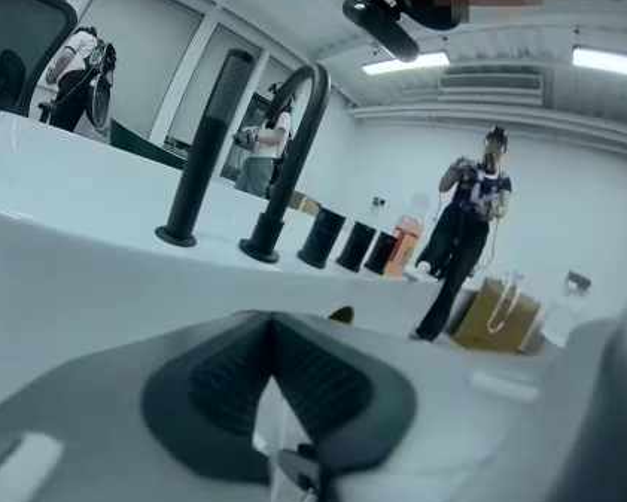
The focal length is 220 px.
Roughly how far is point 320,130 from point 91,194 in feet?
12.904

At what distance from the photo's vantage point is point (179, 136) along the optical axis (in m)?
2.374

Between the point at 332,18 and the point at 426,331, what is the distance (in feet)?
11.026

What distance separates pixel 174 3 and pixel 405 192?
429.3cm

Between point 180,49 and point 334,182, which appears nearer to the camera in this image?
point 180,49

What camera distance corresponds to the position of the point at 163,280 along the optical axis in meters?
0.172

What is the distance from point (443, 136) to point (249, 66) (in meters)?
3.747

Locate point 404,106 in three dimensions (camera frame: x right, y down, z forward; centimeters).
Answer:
(146.0, -205.8, 288.5)

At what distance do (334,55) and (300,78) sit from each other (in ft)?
10.349

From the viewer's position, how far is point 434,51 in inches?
65.72

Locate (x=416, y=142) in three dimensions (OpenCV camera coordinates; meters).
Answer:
(1.690, -1.621, 3.219)

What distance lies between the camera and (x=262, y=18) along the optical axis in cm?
195.7

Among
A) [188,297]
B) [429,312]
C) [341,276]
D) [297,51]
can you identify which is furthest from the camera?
[297,51]

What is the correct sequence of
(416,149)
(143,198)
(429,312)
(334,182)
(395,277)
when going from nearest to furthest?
1. (143,198)
2. (395,277)
3. (429,312)
4. (416,149)
5. (334,182)

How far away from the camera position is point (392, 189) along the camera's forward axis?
347.3 cm

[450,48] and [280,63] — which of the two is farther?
[280,63]

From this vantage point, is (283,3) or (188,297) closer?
(188,297)

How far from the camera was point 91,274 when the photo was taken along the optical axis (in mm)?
128

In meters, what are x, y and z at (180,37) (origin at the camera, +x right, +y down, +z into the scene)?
(-1.624, -2.730, 1.718)

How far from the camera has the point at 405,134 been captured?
3340 mm

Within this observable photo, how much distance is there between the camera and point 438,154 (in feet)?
9.815

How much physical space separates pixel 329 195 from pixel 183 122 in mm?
2887

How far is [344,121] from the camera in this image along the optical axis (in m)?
3.759
